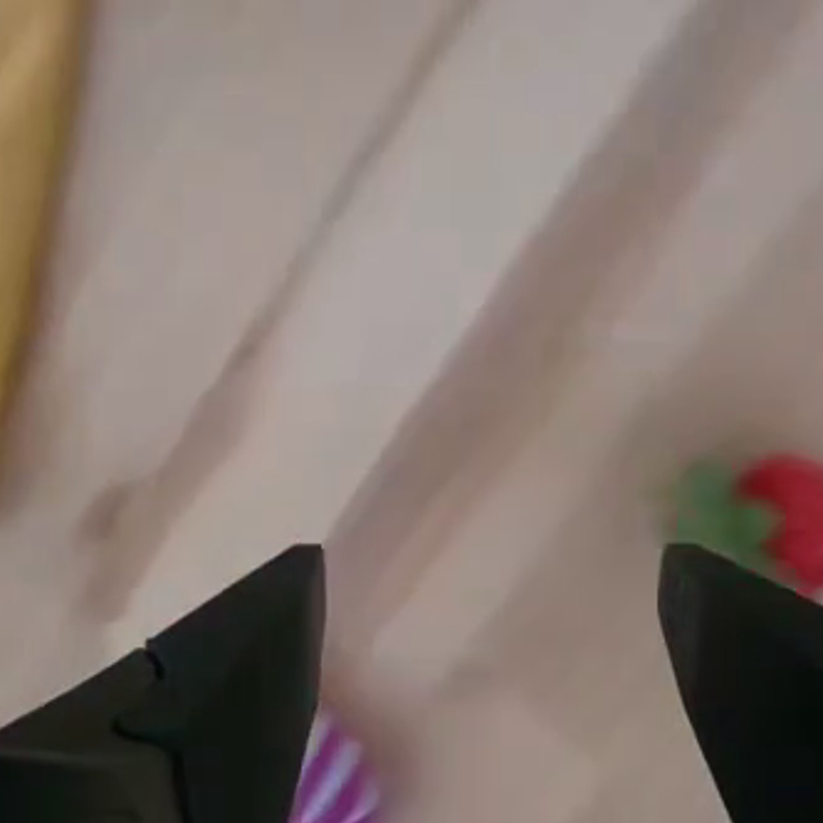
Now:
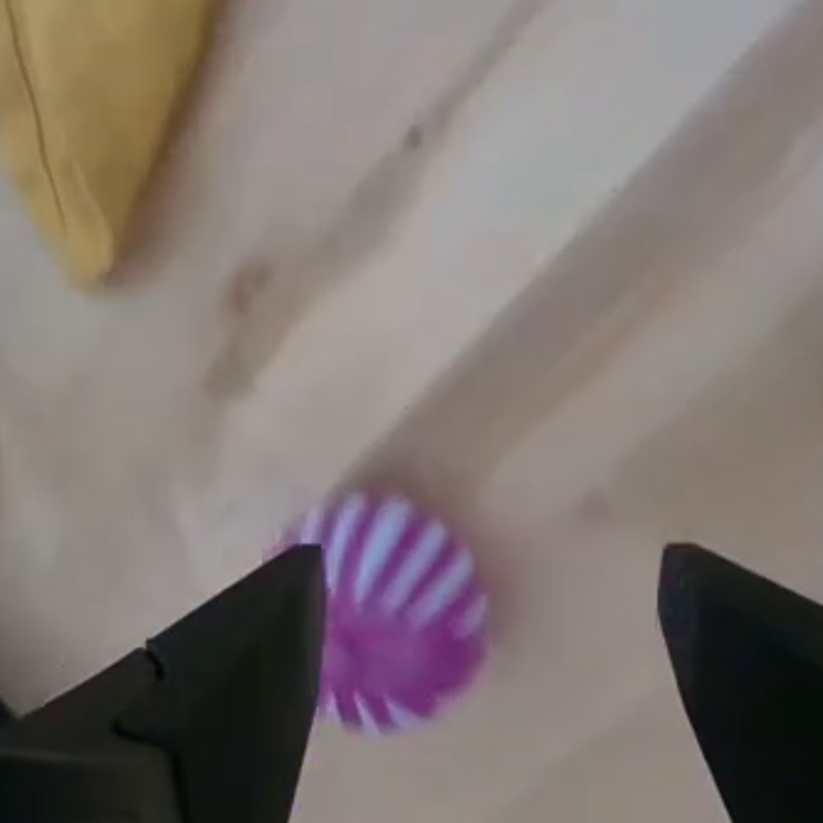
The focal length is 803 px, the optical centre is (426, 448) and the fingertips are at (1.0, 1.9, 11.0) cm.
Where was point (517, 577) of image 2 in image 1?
[408, 752]
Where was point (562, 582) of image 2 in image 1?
[449, 749]
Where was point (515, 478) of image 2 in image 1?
[388, 658]
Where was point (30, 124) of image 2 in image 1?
out of view
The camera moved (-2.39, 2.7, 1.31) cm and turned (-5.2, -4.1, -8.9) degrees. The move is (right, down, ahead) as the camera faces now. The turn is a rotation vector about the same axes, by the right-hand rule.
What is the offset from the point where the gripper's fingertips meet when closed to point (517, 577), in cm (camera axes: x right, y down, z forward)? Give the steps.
Match in image 1: (408, 752)
Lens distortion: small
Corrected for the turn = (408, 752) rotated by (5.2, 4.1, 8.9) degrees = (425, 669)
Parallax in x = 425 - 517 = -92 px
Pixels from centre = 425 - 426 = -1 px
Depth = (focal length · move right - pixels from centre · move ahead) / parallax = (803 · (-2.39) - (-1) · 1.31) / (-92) = (-1919.17 - (-1.31)) / (-92) = -1917.86 / (-92) = 20.8 cm
Right of the camera = (x - centre x) · depth / focal length = (517 - 426) · 20.8 / 803 = 2.4 cm
Down from the camera = (y - centre y) · depth / focal length = (577 - 448) · 20.8 / 803 = 3.3 cm
Offset = (right, down, depth) - fingertips = (2.4, 3.3, 20.8) - (1.0, 1.9, 11.0) = (1.4, 1.4, 9.8) cm
If I closed now, would that point be between the fingertips? no
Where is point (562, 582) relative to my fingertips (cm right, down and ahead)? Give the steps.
Match in image 1: (449, 749)
Lens distortion: small
Corrected for the turn = (449, 749) rotated by (5.2, 4.1, 8.9) degrees = (465, 674)
Parallax in x = 465 - 562 = -97 px
Pixels from centre = 465 - 426 = 39 px
Depth = (focal length · move right - pixels from centre · move ahead) / parallax = (803 · (-2.39) - 39 · 1.31) / (-97) = (-1919.17 - 51.09) / (-97) = -1970.26 / (-97) = 20.3 cm
Right of the camera = (x - centre x) · depth / focal length = (562 - 426) · 20.3 / 803 = 3.4 cm
Down from the camera = (y - centre y) · depth / focal length = (582 - 448) · 20.3 / 803 = 3.4 cm
Offset = (right, down, depth) - fingertips = (3.4, 3.4, 20.3) - (1.0, 1.9, 11.0) = (2.4, 1.5, 9.3) cm
If I closed now, would that point be between the fingertips? no
